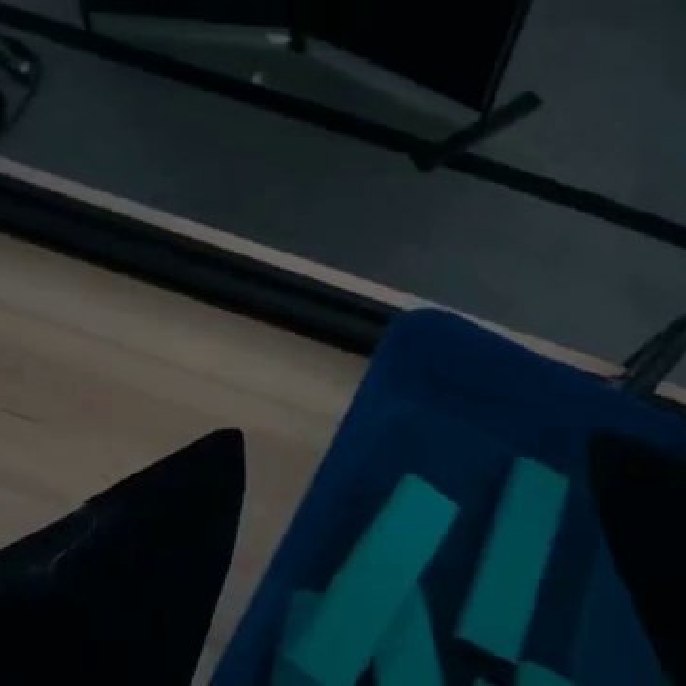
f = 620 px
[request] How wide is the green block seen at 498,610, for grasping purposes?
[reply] 25 mm.
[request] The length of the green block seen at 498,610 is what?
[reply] 74 mm.
